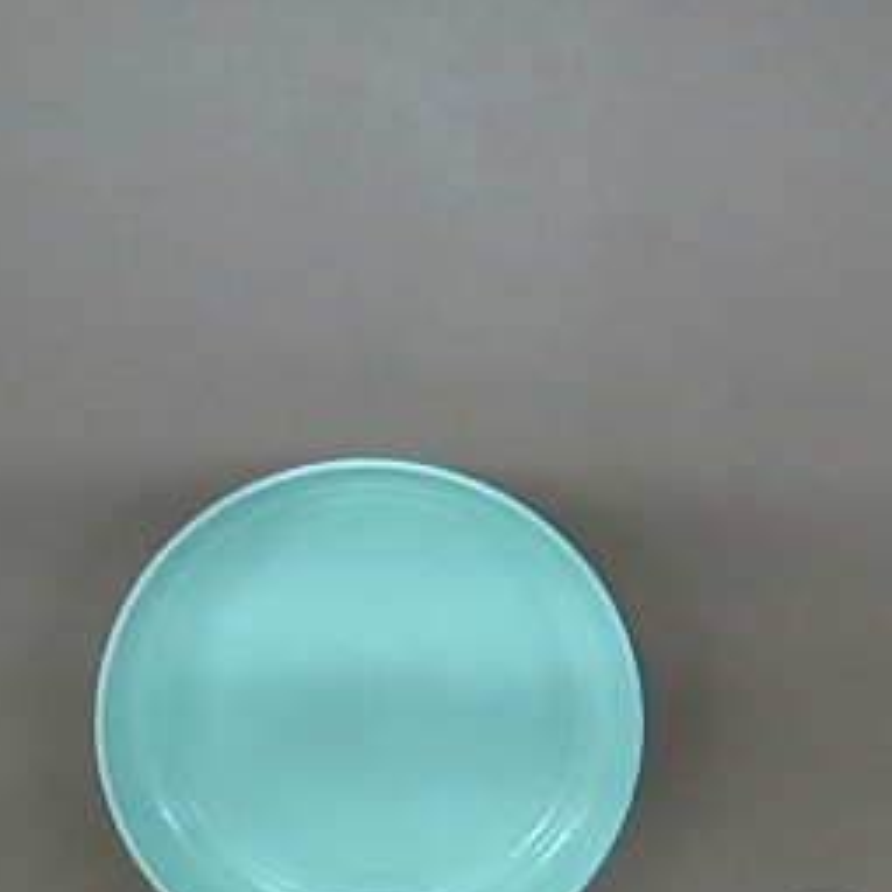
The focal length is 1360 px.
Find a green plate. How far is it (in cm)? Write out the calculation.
Position in the image: (372, 722)
Edge pixels: (99, 722), (641, 722)
Span in pixels = 641 - 99 = 542 px
Actual span ≈ 19.8 cm
Distance from the camera = focal length * actual span / span in pixels = 1360 * 19.8 / 542 = 49.7 cm
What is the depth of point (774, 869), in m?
0.529
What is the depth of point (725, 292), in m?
0.502
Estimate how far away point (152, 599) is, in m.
0.489
